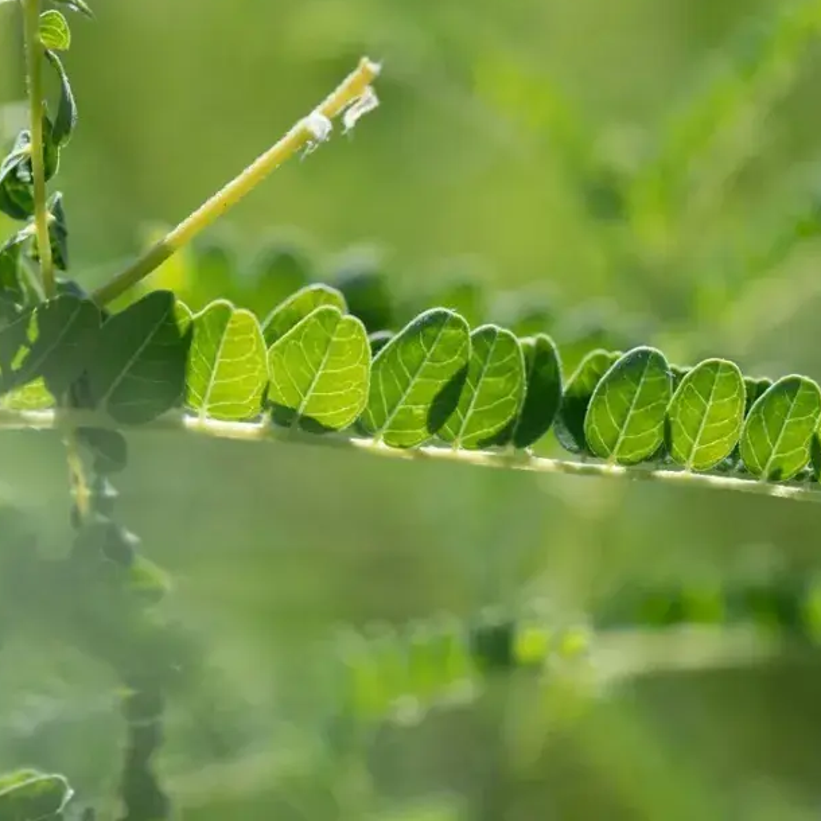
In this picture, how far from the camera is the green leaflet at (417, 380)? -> about 9.4 inches
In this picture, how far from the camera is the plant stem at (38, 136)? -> about 8.7 inches
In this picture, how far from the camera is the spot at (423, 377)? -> about 9.4 inches
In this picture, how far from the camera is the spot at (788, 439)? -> about 9.7 inches
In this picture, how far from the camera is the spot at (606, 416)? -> about 9.7 inches
